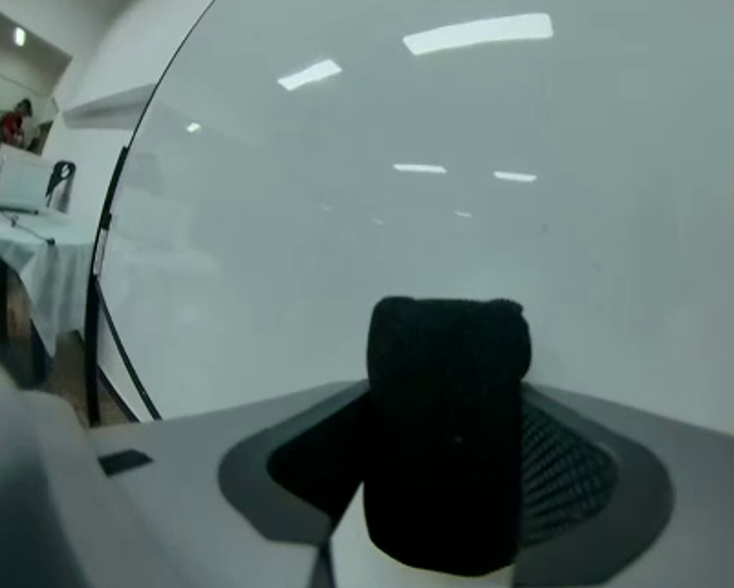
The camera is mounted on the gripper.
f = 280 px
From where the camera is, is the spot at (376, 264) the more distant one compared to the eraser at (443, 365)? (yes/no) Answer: yes
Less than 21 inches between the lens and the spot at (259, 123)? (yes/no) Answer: yes
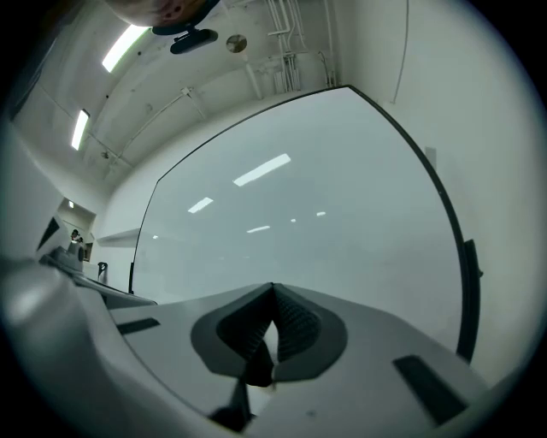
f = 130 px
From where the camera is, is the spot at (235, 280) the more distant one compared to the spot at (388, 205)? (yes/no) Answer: yes
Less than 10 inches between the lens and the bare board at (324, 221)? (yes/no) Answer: yes
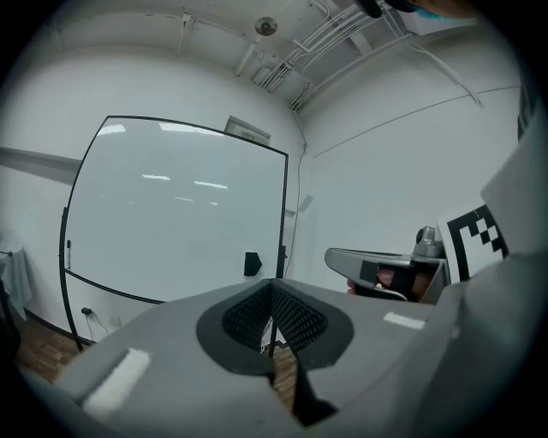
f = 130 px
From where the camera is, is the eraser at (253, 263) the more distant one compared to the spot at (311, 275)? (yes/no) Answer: no
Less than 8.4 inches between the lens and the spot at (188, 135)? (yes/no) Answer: no
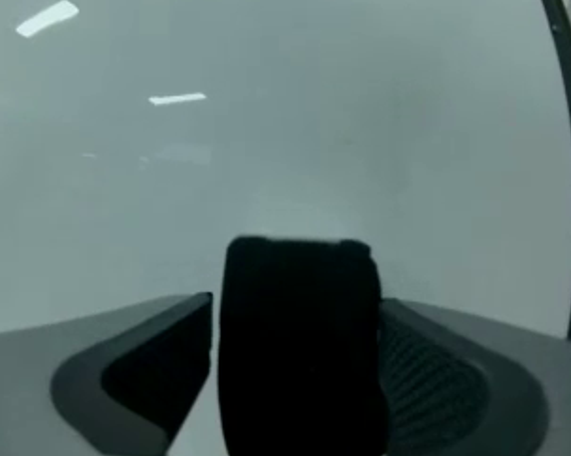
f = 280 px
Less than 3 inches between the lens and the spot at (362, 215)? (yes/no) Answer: no
